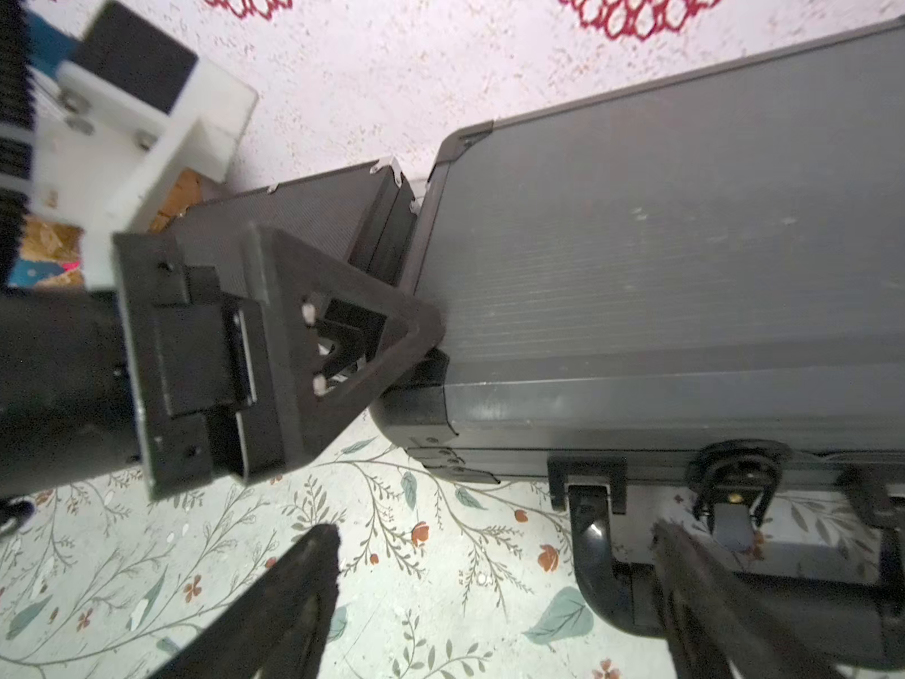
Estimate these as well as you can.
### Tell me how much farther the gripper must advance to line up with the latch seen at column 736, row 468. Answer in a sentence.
The remaining forward travel before the fingers are even with the latch seen at column 736, row 468 is 0.047 m.

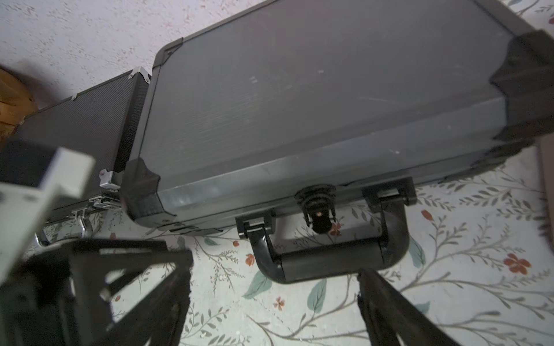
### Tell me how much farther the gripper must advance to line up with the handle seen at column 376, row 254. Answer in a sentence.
The remaining forward travel before the fingers are even with the handle seen at column 376, row 254 is 0.056 m.

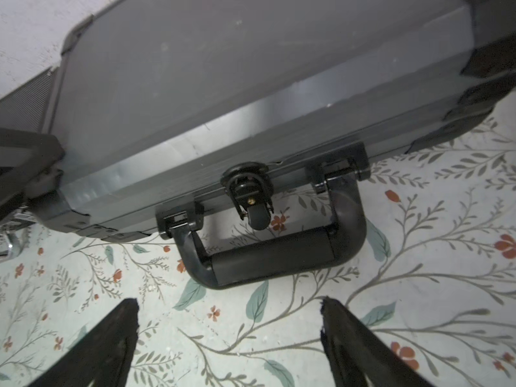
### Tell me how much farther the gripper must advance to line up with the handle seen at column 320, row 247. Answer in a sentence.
The remaining forward travel before the fingers are even with the handle seen at column 320, row 247 is 0.054 m.

